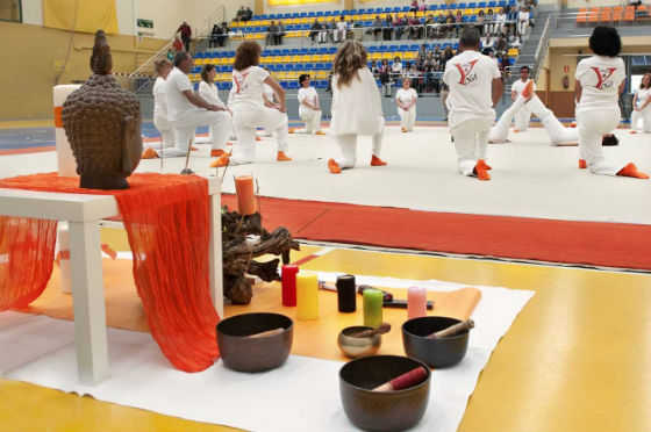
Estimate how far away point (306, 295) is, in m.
2.469
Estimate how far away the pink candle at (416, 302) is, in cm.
236.1
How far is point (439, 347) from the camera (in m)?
1.985
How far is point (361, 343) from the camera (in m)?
2.059
